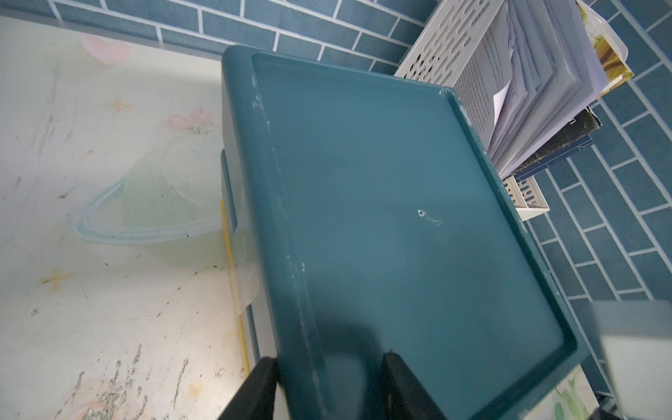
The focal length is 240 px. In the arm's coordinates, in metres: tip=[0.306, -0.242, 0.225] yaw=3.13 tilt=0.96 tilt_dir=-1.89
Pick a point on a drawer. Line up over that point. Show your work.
Drawer: at (400, 199)
Where the gripper would land: (329, 355)
Offset right in the image ~ 0.041 m
Offset up in the image ~ 0.073 m
Image right, in the arm's axes = (cos(yaw), sin(yaw)) = (cos(3.13), sin(3.13)) = (-1.000, 0.012)
Image up, in the arm's axes = (-sin(yaw), cos(yaw)) = (-0.012, -1.000)
Move = offset right * image right + offset up * image up = 0.041 * (-1.000, 0.012) + 0.073 * (-0.012, -1.000) = (-0.042, -0.073) m
Target = tip + move = (0.306, -0.242) + (-0.042, -0.073) = (0.264, -0.315) m
Length of the move = sqrt((-0.042)**2 + (-0.073)**2) = 0.084 m
Lined up already (within 0.02 m)? 0.084 >= 0.02, so no
